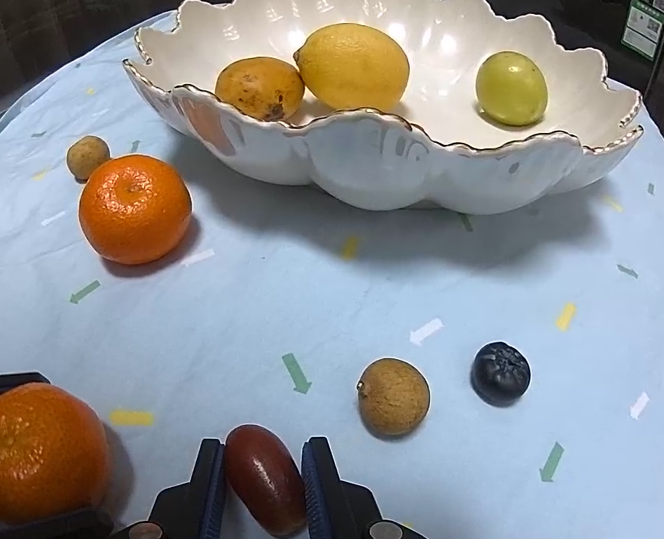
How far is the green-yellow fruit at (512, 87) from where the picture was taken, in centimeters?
About 23.0 centimeters from the camera.
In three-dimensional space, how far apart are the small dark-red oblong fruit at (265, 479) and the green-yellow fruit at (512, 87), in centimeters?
Just about 24.6 centimeters.
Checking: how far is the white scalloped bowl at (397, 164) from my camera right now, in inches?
About 5.4 inches from the camera.
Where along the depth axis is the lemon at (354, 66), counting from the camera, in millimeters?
The lemon at (354, 66) sits about 209 millimeters away.
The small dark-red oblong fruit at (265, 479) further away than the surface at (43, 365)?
No.
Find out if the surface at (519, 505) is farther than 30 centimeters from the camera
No.
